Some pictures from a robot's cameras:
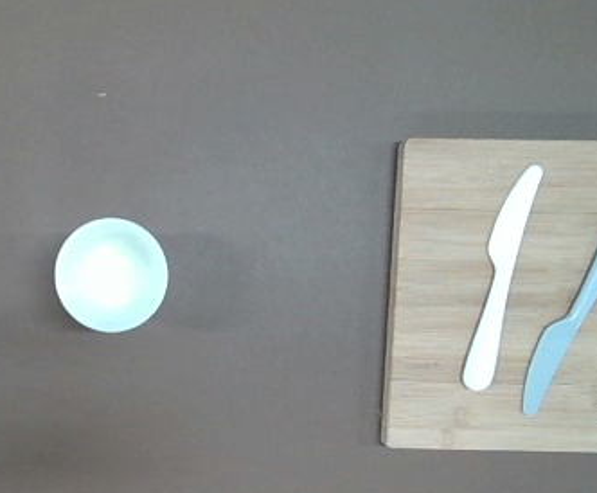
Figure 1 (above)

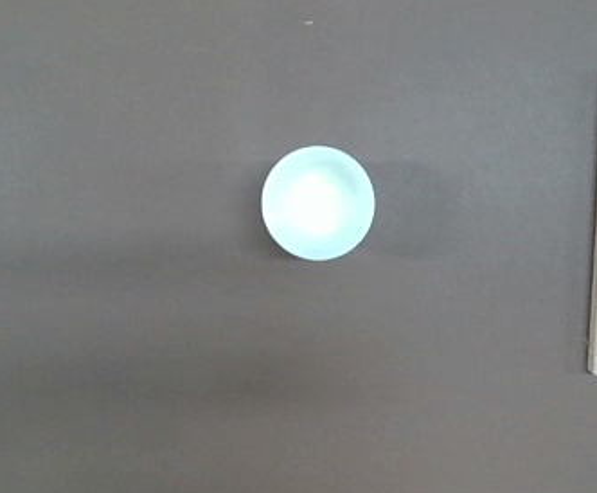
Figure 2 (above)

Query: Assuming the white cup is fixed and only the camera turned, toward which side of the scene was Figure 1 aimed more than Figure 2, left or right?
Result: Right
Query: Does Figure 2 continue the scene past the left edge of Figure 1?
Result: Yes
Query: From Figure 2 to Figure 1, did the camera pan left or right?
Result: Right
